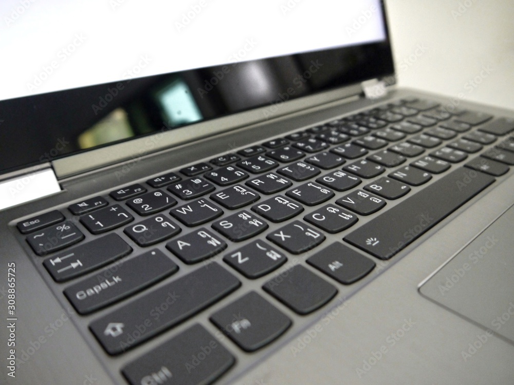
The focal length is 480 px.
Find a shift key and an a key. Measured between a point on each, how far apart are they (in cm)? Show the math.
Shift key: at (162, 308), depth ≈ 10.4 cm
A key: at (251, 321), depth ≈ 10.2 cm
Difference across the image ≈ 2.0 cm
Depth difference = 10.4 - 10.2 = 0.2 cm
Total distance = sqrt(difference across the image^2 + depth difference^2) = sqrt(2.0^2 + 0.2^2) = 2.0 cm
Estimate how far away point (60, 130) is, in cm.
15.1
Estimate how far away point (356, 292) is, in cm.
11.2
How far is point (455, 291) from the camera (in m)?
0.118
